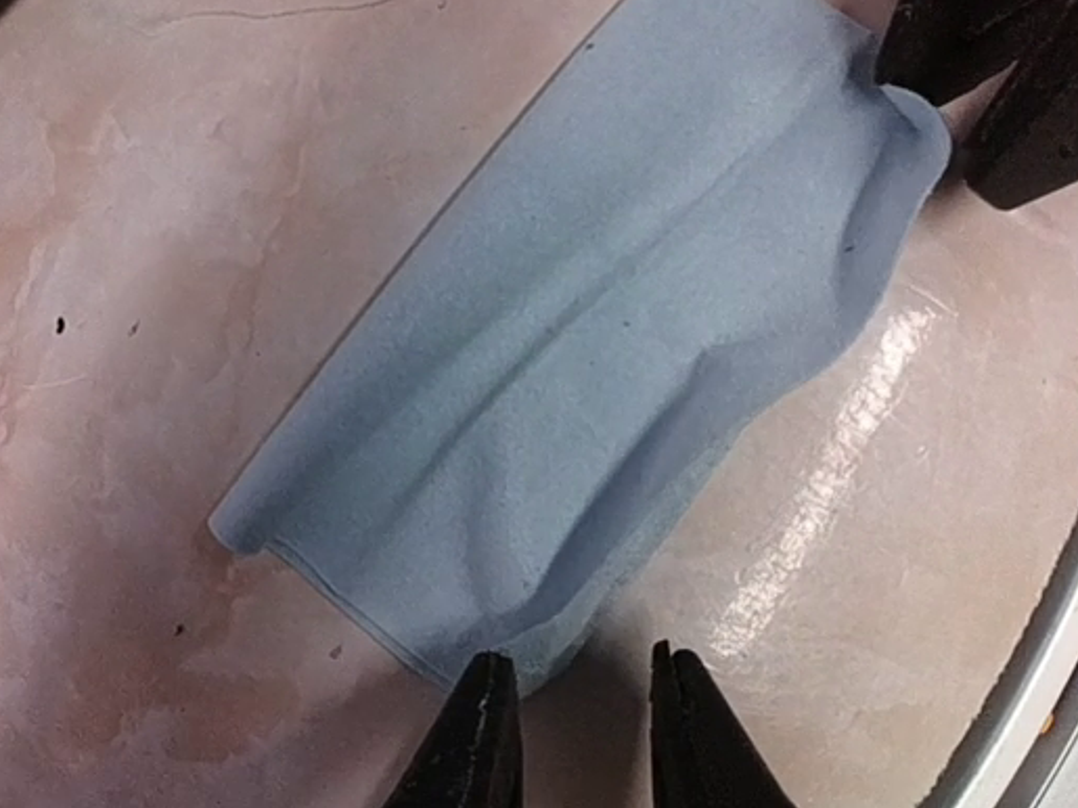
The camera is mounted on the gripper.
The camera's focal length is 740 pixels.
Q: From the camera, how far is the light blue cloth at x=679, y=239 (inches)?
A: 4.7
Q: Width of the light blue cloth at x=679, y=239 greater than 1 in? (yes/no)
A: yes
